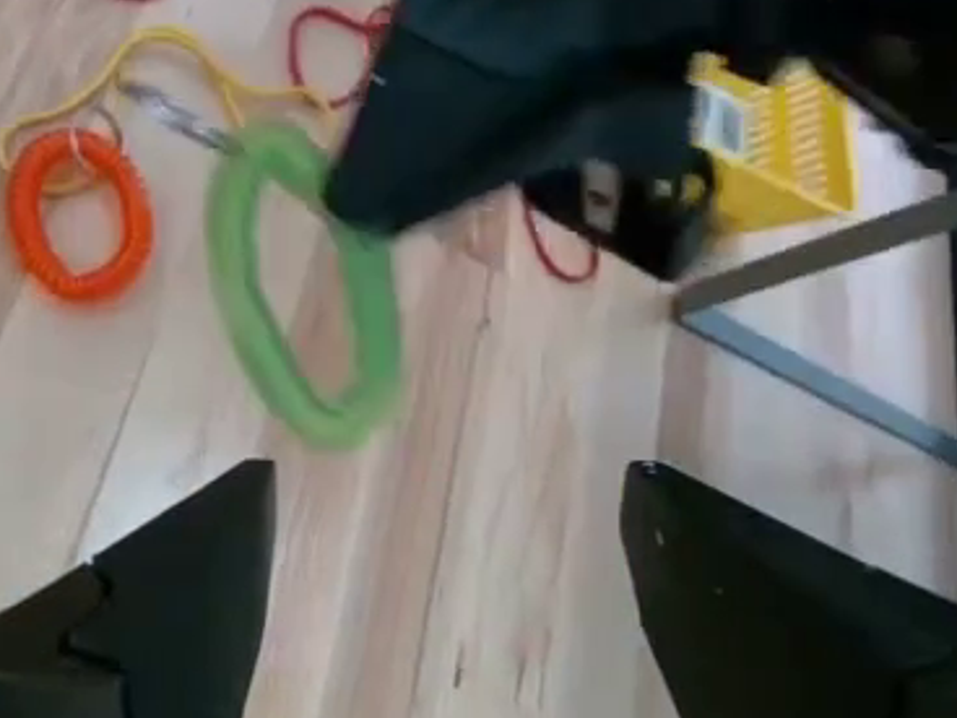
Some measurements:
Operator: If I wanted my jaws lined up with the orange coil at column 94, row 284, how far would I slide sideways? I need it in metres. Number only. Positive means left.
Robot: +0.10
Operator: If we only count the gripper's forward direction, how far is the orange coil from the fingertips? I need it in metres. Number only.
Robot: 0.16
